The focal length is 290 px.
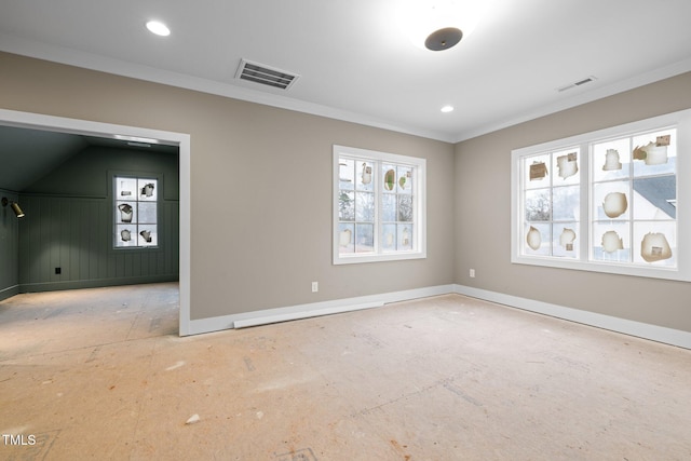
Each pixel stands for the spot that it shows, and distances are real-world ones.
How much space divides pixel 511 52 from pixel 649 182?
211 cm

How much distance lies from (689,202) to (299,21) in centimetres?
396

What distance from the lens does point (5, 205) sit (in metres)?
4.74

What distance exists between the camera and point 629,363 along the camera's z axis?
2535 mm

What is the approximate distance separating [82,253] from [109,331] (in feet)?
11.4

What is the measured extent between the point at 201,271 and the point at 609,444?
3.49 meters

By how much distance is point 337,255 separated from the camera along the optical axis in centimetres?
406

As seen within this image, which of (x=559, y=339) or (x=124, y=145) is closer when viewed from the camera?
(x=559, y=339)

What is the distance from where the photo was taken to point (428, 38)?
210 centimetres

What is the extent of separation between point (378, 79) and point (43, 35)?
2.98m

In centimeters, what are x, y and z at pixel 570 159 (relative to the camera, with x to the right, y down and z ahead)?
(288, -91, 377)

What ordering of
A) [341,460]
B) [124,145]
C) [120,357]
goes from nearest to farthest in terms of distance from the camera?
[341,460] → [120,357] → [124,145]

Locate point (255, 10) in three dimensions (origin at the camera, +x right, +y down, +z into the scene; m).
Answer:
(-0.67, -1.64, 2.19)

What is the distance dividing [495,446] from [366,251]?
3.05 metres

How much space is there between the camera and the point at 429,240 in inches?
195

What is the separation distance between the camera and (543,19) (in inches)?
89.3

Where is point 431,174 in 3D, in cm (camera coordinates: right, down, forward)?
(145, -95, 497)

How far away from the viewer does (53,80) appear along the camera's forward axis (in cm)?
266

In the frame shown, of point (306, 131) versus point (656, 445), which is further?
point (306, 131)

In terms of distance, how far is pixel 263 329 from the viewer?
11.0 ft

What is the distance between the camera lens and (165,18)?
7.50ft

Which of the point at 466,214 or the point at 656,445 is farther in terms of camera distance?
the point at 466,214

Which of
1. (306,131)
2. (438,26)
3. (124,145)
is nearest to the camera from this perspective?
(438,26)
